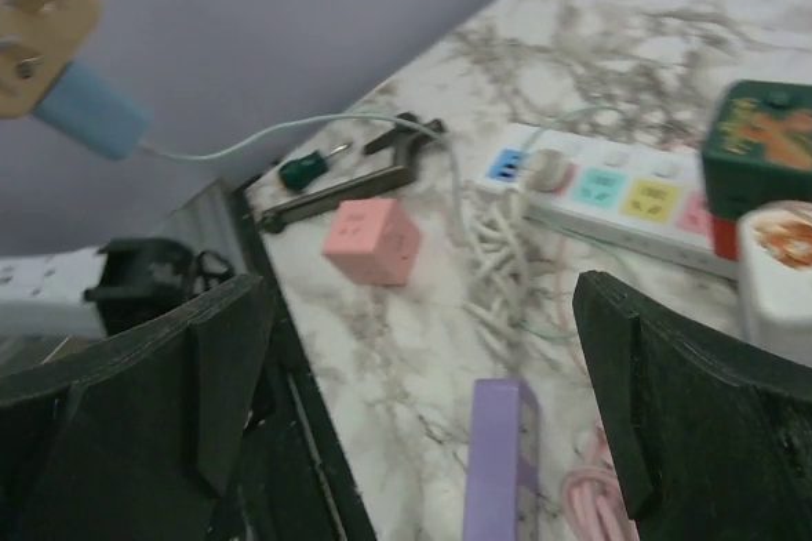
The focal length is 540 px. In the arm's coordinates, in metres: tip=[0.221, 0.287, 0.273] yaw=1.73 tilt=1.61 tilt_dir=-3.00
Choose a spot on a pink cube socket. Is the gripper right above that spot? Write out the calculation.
Pink cube socket: at (372, 243)
Spot straight below the gripper: (593, 494)
Gap right in the image ≈ -0.143 m
Gap up in the image ≈ 0.205 m
Image right, in the arm's axes = (cos(yaw), sin(yaw)) = (cos(1.73), sin(1.73)) = (-0.159, 0.987)
Image up, in the arm's axes = (-sin(yaw), cos(yaw)) = (-0.987, -0.159)
Move = gap right × image right + gap up × image up = -0.143 × (-0.159, 0.987) + 0.205 × (-0.987, -0.159) = (-0.180, -0.174) m
Goal = tip + move = (0.221, 0.287) + (-0.180, -0.174) = (0.041, 0.113) m
Length of the move = √((-0.180)² + (-0.174)²) = 0.250 m
Lined up (within 0.02 m)? 0.250 ≥ 0.02, so no
